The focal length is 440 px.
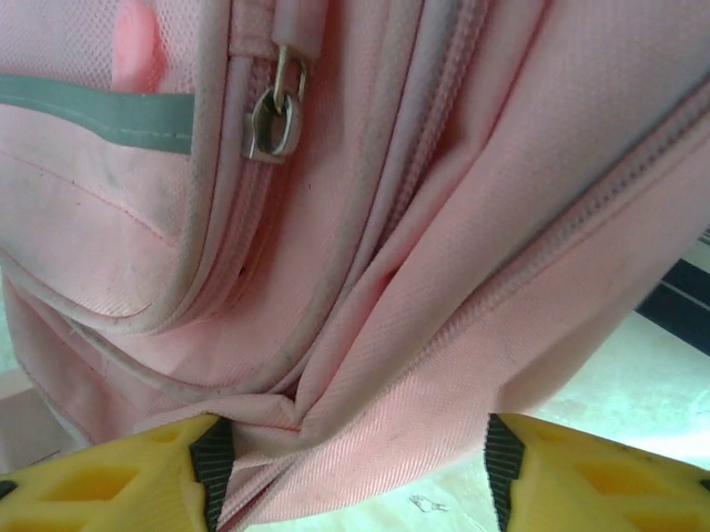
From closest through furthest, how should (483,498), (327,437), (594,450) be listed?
(594,450) → (327,437) → (483,498)

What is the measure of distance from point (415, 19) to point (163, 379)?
108mm

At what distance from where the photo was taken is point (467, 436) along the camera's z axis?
105mm

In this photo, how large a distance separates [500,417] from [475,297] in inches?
0.96

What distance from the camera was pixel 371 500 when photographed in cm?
18.6

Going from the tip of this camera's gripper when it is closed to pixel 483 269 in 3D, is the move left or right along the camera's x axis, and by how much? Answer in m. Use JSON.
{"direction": "right", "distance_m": 0.022}

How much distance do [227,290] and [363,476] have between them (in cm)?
5.8

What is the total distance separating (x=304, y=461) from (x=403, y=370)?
0.120ft

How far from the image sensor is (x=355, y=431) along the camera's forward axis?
102 millimetres

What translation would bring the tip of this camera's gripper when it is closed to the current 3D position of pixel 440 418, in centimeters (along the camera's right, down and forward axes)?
(1.9, -0.1, 0.8)

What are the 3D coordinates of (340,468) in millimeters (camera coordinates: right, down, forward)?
(-4, 49, 108)

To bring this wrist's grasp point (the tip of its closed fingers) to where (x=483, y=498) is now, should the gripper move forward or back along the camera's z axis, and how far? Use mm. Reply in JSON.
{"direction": "forward", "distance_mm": 59}

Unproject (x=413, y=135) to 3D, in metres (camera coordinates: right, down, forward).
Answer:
(0.010, -0.024, 0.077)

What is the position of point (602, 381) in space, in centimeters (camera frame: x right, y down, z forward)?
(6.8, 3.0, 11.9)

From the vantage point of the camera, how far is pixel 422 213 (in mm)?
81

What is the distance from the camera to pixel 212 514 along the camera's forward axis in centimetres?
8.6

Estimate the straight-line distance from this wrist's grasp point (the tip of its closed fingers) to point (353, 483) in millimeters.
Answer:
27

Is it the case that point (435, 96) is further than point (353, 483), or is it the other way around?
point (353, 483)

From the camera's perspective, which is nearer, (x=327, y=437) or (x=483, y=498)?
(x=327, y=437)

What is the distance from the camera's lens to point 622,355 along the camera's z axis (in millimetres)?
114

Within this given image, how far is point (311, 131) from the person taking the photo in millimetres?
89

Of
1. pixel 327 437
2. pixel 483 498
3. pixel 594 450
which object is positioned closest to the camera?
pixel 594 450

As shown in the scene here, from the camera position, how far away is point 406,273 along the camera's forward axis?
80 millimetres

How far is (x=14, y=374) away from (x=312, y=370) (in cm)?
30.5

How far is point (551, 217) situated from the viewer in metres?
0.075

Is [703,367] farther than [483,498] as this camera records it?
No
